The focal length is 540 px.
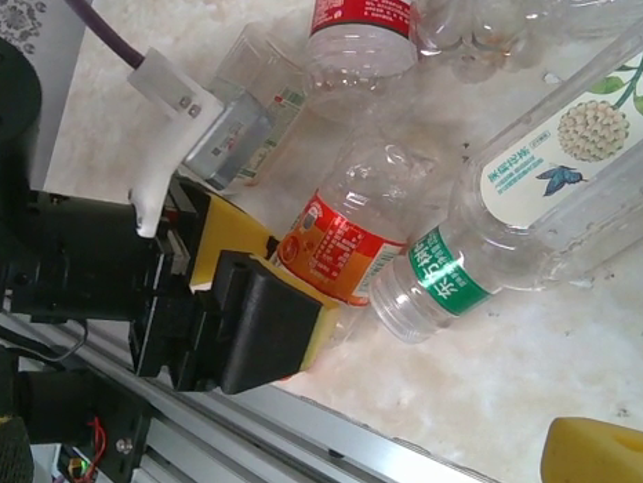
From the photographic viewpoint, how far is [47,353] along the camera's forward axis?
1.649 feet

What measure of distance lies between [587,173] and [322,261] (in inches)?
5.04

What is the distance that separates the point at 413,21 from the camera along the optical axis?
0.967 ft

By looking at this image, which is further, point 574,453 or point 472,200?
point 472,200

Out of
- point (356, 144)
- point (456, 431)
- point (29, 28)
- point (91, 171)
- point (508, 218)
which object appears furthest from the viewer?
point (29, 28)

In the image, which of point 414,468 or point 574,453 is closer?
point 574,453

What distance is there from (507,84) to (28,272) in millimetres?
247

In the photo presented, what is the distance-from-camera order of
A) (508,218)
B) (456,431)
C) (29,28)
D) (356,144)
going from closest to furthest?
(508,218), (456,431), (356,144), (29,28)

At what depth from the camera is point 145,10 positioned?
583 millimetres

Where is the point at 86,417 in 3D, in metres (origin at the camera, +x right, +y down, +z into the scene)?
(-0.206, 0.154, 0.459)

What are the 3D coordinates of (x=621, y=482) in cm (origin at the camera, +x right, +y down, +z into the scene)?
(4.1, 3.3, 7.7)

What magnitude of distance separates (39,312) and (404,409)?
0.186 meters

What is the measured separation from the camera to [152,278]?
0.744ft

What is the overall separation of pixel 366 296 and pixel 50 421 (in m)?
0.313

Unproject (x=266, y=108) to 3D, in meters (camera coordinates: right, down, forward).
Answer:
(-0.035, -0.086, 0.348)

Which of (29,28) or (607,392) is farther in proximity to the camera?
(29,28)

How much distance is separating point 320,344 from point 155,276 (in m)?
0.083

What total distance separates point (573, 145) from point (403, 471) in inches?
7.14

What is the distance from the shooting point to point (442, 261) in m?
0.238

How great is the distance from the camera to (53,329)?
57.2cm

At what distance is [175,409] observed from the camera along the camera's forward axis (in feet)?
1.361

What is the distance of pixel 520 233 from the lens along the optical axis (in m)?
0.211

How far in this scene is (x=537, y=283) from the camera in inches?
9.22
